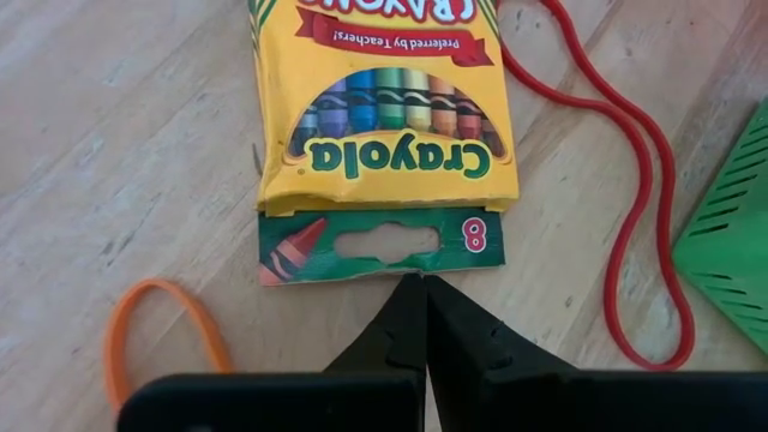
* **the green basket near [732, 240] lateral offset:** 86 millimeters right
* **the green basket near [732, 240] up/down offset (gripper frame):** 13 millimeters up
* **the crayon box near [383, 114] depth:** 93 millimeters
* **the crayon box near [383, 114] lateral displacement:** 11 millimeters left
